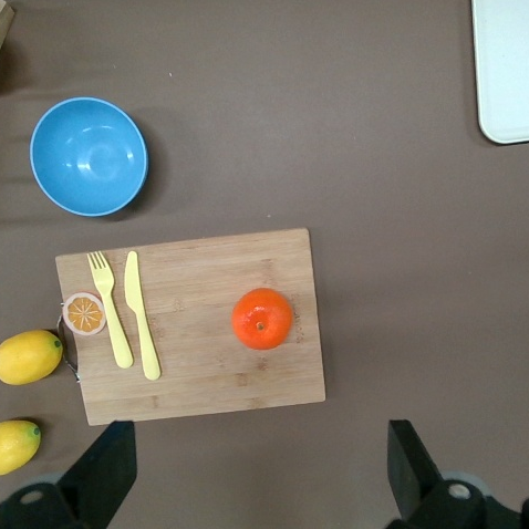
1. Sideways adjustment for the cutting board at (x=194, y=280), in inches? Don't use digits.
Five inches to the left.
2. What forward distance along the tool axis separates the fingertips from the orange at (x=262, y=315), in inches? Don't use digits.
Thirteen inches.
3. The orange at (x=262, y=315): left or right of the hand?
Left.
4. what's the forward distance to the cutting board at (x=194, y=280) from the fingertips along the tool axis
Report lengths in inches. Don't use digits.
Sixteen inches.
